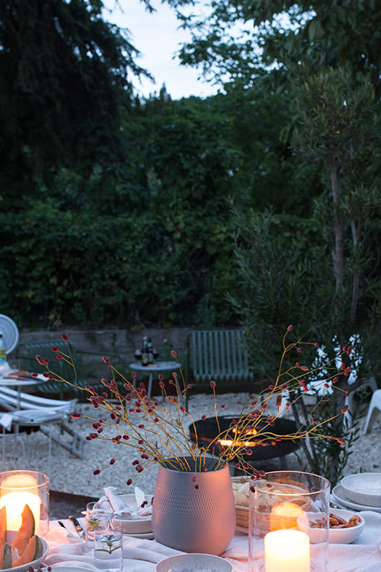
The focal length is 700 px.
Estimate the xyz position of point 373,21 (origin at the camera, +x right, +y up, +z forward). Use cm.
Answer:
(176, 255, 679)

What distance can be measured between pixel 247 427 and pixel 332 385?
0.82 metres

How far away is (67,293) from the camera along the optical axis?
912cm

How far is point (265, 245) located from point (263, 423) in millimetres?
1229

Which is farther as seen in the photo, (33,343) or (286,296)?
(33,343)

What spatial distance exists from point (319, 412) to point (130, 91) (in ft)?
25.2

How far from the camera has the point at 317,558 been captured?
1832mm

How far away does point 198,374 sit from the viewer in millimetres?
7823

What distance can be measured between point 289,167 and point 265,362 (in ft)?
25.8

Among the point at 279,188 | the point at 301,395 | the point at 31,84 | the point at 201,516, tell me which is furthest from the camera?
the point at 279,188

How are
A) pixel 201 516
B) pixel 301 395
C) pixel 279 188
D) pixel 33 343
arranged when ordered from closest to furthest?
pixel 201 516
pixel 301 395
pixel 33 343
pixel 279 188

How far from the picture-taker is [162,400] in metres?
7.37

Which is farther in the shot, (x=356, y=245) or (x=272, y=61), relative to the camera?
(x=272, y=61)

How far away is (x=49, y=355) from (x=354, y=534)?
5298 millimetres

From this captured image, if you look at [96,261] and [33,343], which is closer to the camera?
[33,343]

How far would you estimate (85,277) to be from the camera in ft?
30.1

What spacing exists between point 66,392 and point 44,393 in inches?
9.4

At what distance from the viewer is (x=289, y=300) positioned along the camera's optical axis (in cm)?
342

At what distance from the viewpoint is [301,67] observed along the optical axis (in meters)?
3.72

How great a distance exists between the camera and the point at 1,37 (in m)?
9.29

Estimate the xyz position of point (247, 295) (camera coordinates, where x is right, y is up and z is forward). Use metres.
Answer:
(0.29, -0.05, 3.56)

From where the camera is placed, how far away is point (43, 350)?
281 inches

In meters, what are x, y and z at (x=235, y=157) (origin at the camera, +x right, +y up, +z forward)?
(0.63, 1.81, 9.91)
